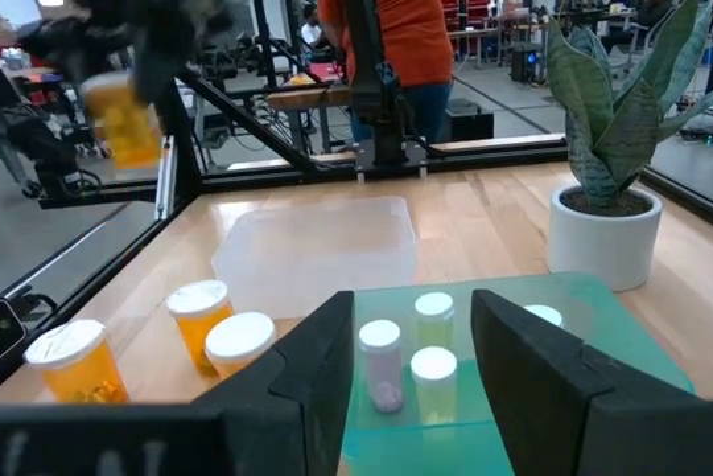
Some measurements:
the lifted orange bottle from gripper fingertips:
30.6 cm.
